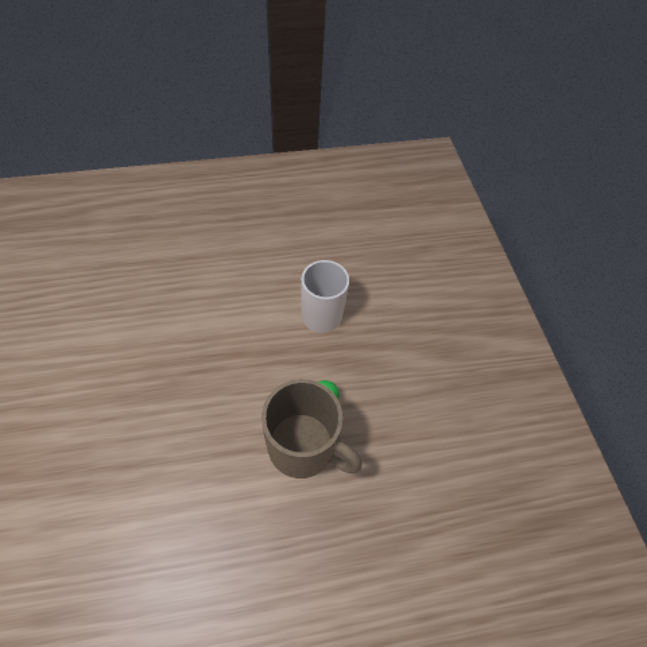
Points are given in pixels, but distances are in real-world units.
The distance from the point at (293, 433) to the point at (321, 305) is 140 mm.
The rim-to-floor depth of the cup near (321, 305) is 71 mm.
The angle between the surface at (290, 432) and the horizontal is 0 degrees.
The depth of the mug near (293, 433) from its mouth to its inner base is 83 mm.
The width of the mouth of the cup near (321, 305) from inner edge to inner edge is 47 mm.
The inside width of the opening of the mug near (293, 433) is 65 mm.
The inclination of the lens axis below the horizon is 59 degrees.
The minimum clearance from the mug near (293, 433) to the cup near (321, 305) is 99 mm.
